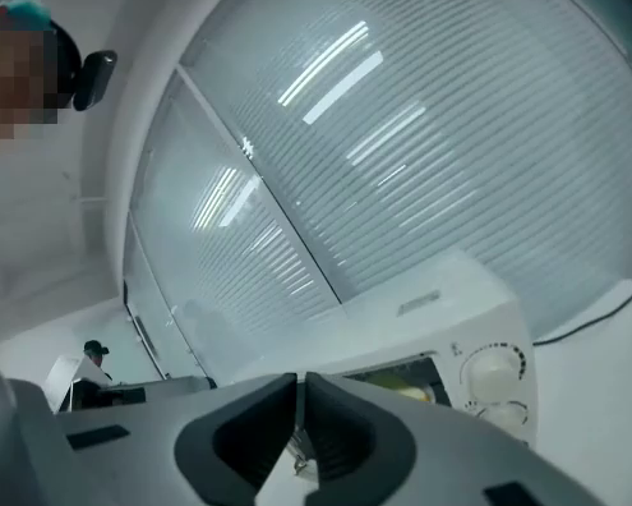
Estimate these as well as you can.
Depth reading at point [267, 193]?
1. 235 centimetres
2. 50 centimetres
3. 23 centimetres
4. 109 centimetres
Answer:
2.
Depth reading at point [234, 350]?
1. 72 centimetres
2. 112 centimetres
3. 46 centimetres
Answer:
1.
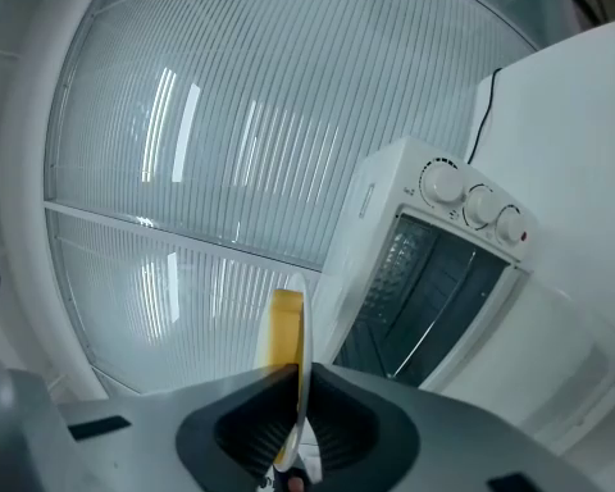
Depth reading at point [140, 227]?
1. 24 centimetres
2. 5 centimetres
3. 11 centimetres
4. 49 centimetres
Answer:
4.
Depth reading at point [167, 222]?
1. 49 centimetres
2. 73 centimetres
Answer:
1.
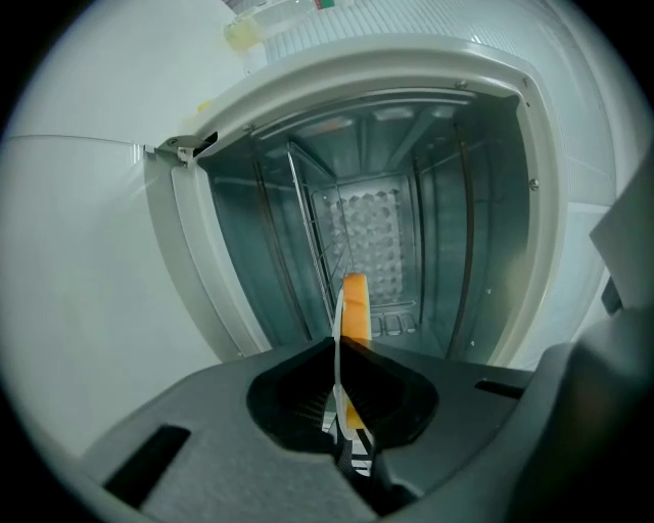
Depth reading at point [380, 298]?
1. 17 centimetres
2. 9 centimetres
3. 34 centimetres
4. 66 centimetres
Answer:
3.
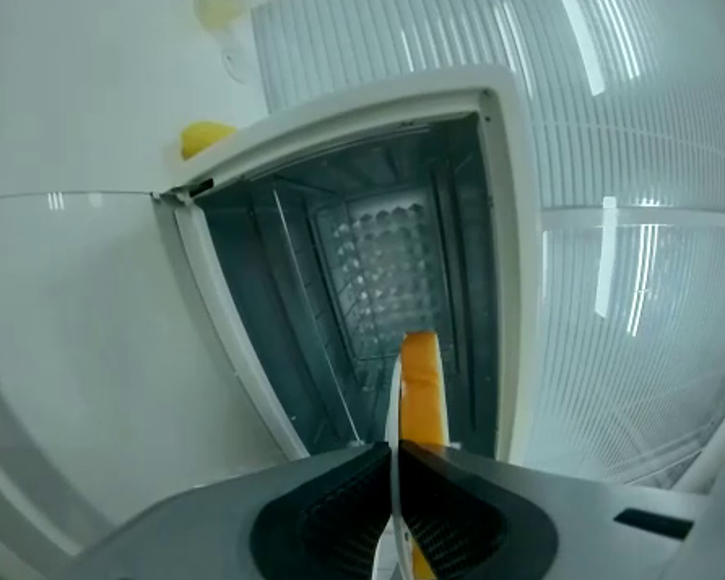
Depth reading at point [573, 315]?
1. 21 centimetres
2. 67 centimetres
3. 38 centimetres
4. 12 centimetres
Answer:
3.
